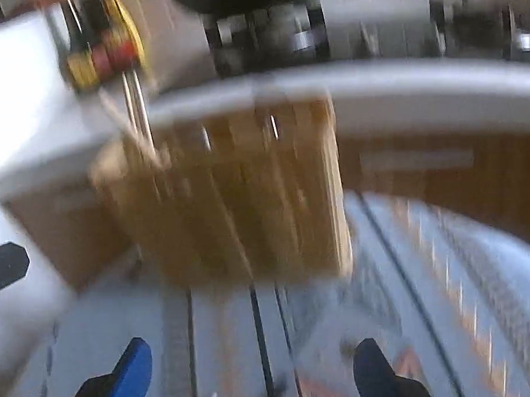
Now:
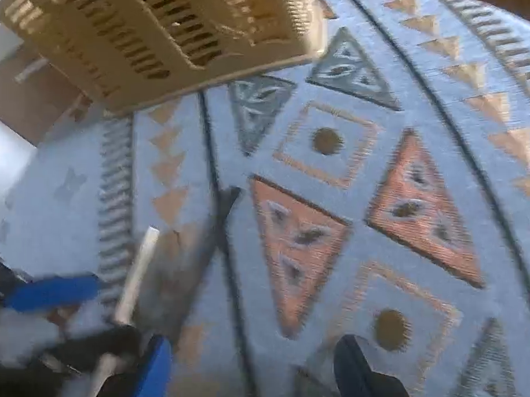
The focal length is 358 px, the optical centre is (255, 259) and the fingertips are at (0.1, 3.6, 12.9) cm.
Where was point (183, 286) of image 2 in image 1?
out of view
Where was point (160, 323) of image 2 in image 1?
out of view
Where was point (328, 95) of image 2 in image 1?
[353, 314]
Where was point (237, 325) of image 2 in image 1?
out of view
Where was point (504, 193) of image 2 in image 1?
[468, 389]
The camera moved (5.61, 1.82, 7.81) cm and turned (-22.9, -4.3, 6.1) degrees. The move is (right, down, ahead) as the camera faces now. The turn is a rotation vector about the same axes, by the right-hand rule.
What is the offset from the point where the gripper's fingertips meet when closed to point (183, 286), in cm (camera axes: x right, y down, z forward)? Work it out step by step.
Match in image 1: out of view, so can't triangulate
Depth by eye ≈ 18.9 cm
Right of the camera = (x - centre x) * depth / focal length = (183 - 255) * 18.9 / 358 = -3.8 cm
Down from the camera = (y - centre y) * depth / focal length = (286 - 259) * 18.9 / 358 = 1.4 cm
From the fingertips = (right, down, depth) - fingertips = (-3.8, 1.4, 18.9) - (0.1, 3.6, 12.9) = (-3.9, -2.2, 6.0) cm
Would closing now pinch that exact spot? no
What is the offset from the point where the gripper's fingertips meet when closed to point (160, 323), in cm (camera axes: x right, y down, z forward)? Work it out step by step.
Match in image 1: out of view, so can't triangulate
Depth by eye ≈ 18.6 cm
Right of the camera ≈ -5.1 cm
Down from the camera ≈ 3.5 cm
From the fingertips = (right, down, depth) - fingertips = (-5.1, 3.5, 18.6) - (0.1, 3.6, 12.9) = (-5.2, -0.1, 5.7) cm
Would closing now pinch that exact spot? no
